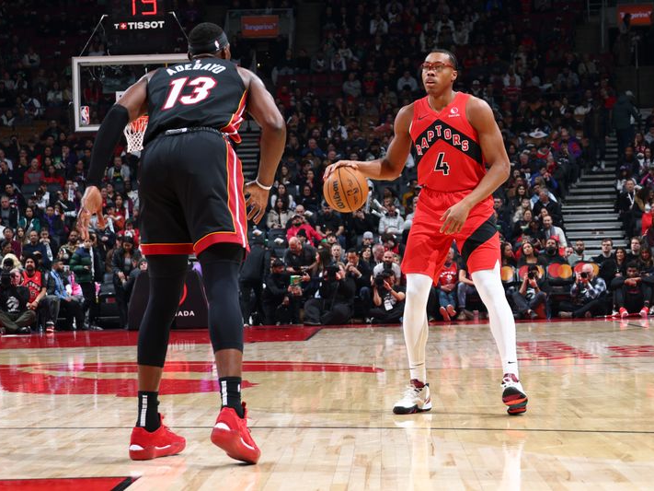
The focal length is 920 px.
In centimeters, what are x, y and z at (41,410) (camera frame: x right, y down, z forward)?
(-151, 87, 486)

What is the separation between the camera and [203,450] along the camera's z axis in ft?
12.0

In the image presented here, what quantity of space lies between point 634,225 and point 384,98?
774 cm

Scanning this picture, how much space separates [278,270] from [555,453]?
11154mm

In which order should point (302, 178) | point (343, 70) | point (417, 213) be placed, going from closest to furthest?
point (417, 213), point (302, 178), point (343, 70)

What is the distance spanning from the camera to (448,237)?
16.6 feet

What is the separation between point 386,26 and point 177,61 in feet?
42.2

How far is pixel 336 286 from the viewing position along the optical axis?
1418cm

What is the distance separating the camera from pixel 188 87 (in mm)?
3775

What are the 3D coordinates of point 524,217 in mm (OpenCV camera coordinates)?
(3432, -479, 15958)

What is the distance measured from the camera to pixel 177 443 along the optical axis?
363 cm

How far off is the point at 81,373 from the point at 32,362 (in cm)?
139

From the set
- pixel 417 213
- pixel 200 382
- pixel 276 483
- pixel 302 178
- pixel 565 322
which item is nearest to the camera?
pixel 276 483

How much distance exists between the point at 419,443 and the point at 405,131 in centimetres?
219

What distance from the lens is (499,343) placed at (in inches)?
197

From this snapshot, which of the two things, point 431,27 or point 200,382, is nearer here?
point 200,382

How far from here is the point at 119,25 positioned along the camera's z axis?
538 inches

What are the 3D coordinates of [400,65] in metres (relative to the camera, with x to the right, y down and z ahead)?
(1.89, -4.62, 23.67)

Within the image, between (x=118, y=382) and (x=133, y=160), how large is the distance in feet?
50.6

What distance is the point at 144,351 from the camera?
3745 millimetres

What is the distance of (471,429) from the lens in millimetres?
4083

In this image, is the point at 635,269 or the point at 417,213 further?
the point at 635,269
